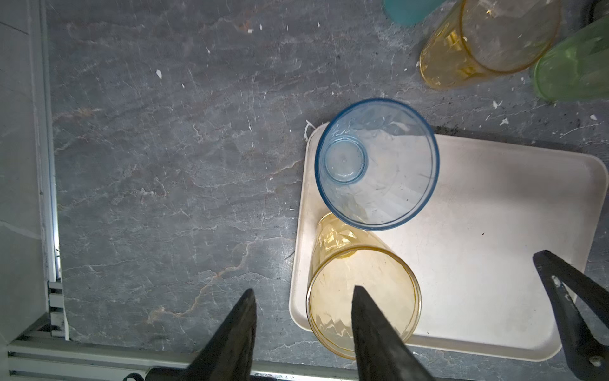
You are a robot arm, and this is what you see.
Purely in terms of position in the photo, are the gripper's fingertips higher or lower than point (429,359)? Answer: Higher
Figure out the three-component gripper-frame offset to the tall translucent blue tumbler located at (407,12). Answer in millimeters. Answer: Right: 120 mm; up: 139 mm; forward: 231 mm
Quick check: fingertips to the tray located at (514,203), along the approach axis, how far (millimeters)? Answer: 176 mm
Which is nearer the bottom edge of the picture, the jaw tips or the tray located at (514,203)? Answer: The jaw tips
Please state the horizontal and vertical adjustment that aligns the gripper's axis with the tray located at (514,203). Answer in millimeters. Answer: Right: 283 mm; down: 64 mm
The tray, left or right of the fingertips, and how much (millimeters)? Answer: Right: 283 mm
